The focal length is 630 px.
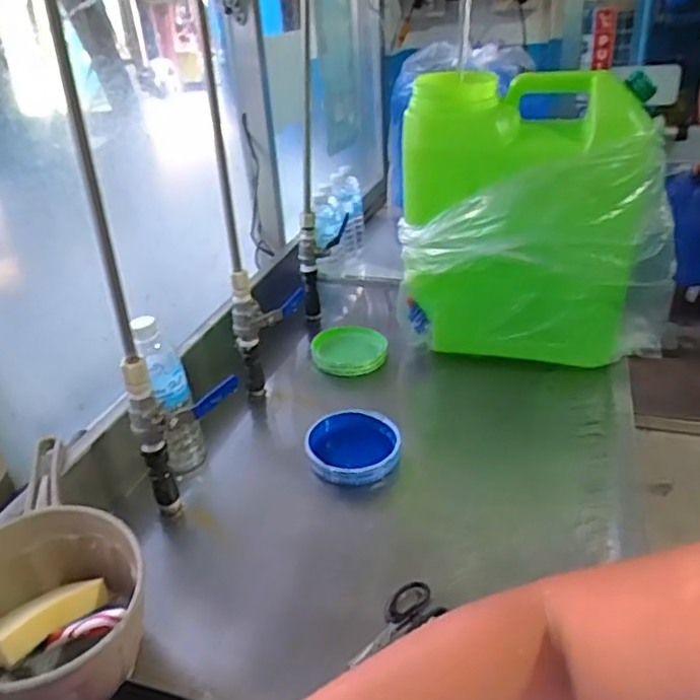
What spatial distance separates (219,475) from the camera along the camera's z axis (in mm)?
830

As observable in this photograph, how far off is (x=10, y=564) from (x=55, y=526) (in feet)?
0.172

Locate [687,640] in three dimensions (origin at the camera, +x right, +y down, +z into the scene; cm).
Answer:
(14.4, 12.4, 27.1)

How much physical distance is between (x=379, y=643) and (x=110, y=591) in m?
0.267

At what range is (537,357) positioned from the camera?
979 mm

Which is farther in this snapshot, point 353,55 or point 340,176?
point 353,55

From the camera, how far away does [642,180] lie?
784 mm

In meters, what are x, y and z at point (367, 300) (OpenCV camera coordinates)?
(0.041, -0.113, 1.455)

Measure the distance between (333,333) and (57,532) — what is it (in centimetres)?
53.3

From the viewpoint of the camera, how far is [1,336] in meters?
0.741

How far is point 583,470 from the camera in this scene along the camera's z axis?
795 millimetres

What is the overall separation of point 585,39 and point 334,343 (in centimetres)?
175.1

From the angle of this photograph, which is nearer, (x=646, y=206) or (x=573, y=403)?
(x=646, y=206)

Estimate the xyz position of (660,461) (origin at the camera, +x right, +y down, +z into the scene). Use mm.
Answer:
(982, 351, 2004)

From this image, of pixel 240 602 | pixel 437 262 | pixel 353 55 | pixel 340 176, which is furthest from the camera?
pixel 353 55

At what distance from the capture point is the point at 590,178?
2.544ft

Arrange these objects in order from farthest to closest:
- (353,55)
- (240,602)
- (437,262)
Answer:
(353,55) → (437,262) → (240,602)

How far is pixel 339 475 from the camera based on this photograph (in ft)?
2.523

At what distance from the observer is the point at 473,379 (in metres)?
0.968

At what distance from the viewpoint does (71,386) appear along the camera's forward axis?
32.55 inches

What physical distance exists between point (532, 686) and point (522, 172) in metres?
0.658

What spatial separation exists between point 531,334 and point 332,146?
68.8cm

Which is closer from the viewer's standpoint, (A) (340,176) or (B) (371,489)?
(B) (371,489)
